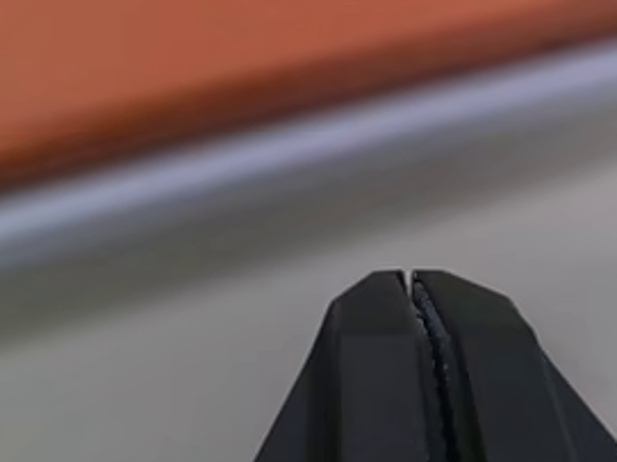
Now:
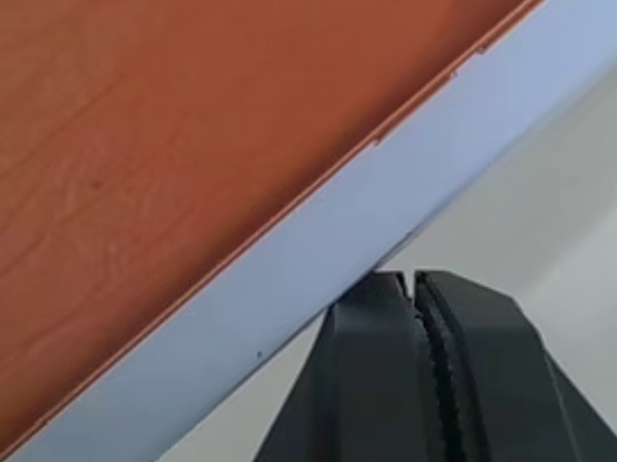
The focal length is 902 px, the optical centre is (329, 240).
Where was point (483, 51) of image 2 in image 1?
moved
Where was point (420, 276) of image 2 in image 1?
on the gripper
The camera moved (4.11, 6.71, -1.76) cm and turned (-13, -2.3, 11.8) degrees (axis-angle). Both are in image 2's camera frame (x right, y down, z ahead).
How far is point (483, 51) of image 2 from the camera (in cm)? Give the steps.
Match in image 1: it moved, so can't triangulate
Estimated depth ≈ 9.2 cm
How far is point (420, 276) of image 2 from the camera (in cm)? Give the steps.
Match in image 1: it moves with the camera, so can't triangulate
Estimated depth ≈ 9.3 cm
